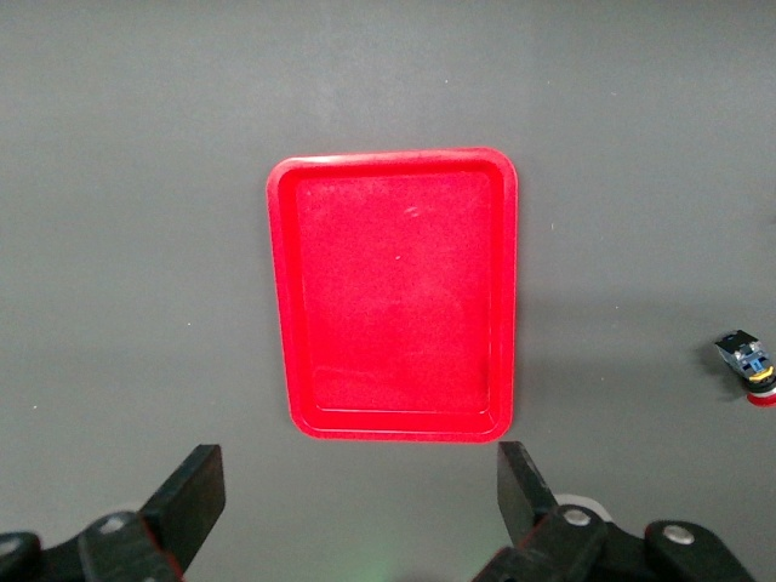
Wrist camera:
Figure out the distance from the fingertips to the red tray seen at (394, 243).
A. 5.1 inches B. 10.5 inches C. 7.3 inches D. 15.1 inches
D
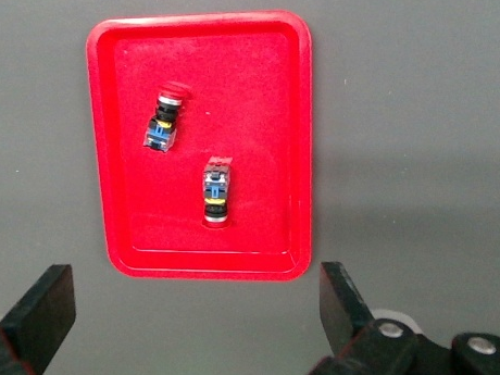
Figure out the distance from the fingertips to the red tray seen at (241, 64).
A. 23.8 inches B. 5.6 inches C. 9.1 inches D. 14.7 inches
D
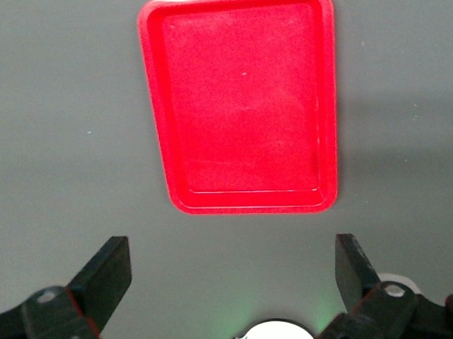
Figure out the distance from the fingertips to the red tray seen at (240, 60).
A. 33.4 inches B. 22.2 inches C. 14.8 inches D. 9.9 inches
C
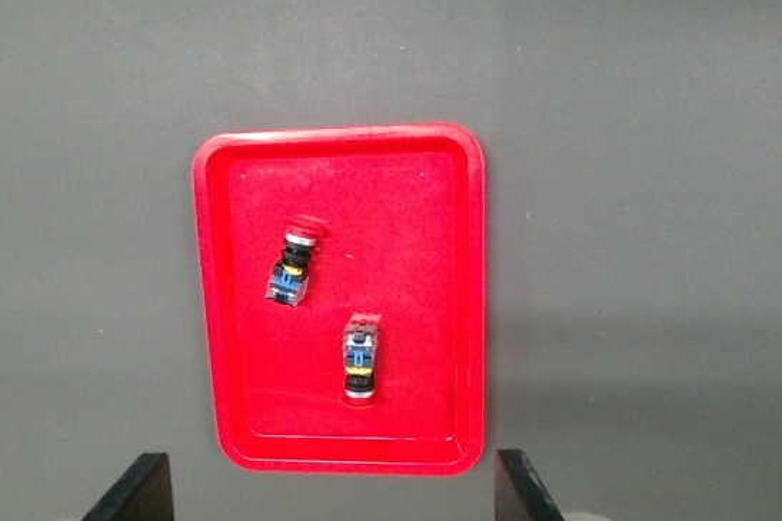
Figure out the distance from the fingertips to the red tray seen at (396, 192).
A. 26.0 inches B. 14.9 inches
B
